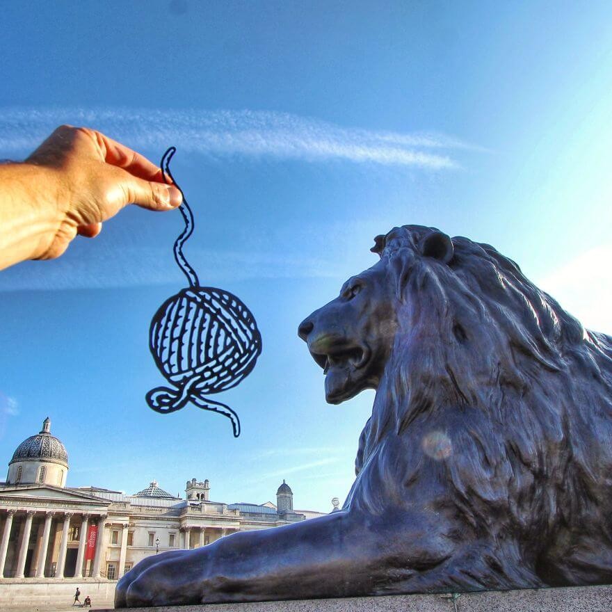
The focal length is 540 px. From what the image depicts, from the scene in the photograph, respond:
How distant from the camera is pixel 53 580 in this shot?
38.6 metres

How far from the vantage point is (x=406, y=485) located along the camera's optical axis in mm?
1729

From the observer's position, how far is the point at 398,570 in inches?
63.4

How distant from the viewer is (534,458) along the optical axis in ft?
5.70

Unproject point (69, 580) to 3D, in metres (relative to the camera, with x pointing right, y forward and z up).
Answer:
(-17.03, 38.94, -19.73)

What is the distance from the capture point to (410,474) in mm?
1746

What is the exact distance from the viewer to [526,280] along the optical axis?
2312 millimetres

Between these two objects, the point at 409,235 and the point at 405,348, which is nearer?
the point at 405,348

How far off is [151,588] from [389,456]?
861 millimetres

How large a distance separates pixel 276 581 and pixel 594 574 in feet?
3.36

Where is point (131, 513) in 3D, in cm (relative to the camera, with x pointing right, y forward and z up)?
(-1542, 4794, -1838)

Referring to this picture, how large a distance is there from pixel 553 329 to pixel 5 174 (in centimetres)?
194

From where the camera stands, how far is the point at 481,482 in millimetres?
1677

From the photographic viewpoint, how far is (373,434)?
2.14 m

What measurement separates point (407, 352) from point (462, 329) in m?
0.22

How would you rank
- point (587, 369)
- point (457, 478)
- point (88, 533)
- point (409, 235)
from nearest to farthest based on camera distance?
1. point (457, 478)
2. point (587, 369)
3. point (409, 235)
4. point (88, 533)

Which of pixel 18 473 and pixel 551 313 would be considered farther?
pixel 18 473

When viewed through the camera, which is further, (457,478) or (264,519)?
(264,519)

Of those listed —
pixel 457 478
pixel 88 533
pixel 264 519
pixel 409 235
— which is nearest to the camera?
pixel 457 478

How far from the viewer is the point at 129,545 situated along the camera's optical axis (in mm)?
48000

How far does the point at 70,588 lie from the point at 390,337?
43.5m

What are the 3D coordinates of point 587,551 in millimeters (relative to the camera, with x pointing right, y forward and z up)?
(915, 1761, -799)

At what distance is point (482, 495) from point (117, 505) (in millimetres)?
51547
